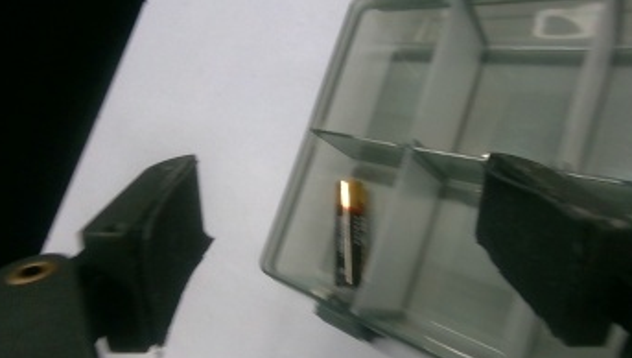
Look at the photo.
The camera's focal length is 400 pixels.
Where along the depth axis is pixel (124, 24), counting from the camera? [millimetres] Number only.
434
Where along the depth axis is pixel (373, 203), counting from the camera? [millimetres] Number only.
193
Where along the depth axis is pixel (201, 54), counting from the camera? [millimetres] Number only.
317
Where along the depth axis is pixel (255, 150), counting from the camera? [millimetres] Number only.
252
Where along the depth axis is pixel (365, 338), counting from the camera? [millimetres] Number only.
151
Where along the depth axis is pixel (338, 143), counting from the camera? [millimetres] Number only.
176
